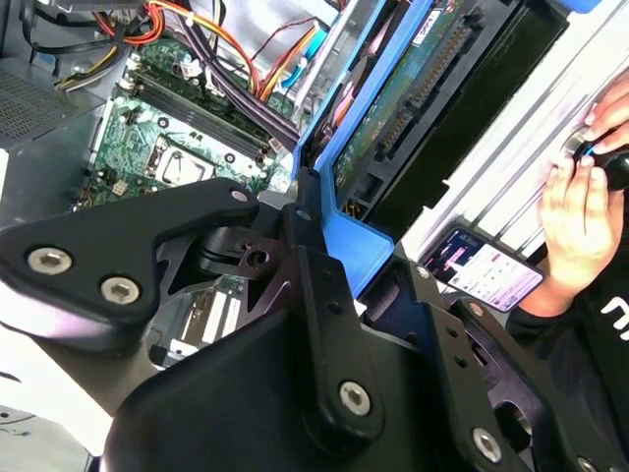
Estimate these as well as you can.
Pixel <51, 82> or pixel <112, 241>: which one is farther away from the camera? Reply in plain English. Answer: Pixel <51, 82> is farther.
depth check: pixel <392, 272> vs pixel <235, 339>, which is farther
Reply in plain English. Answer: Pixel <392, 272> is further.
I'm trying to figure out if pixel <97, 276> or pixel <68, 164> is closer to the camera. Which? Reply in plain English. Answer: Pixel <97, 276> sits closer.
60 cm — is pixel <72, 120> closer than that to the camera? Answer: yes
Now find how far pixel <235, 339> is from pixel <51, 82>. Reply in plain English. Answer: Approximately 40.6 cm.
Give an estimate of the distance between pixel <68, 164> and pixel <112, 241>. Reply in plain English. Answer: approx 36.5 cm
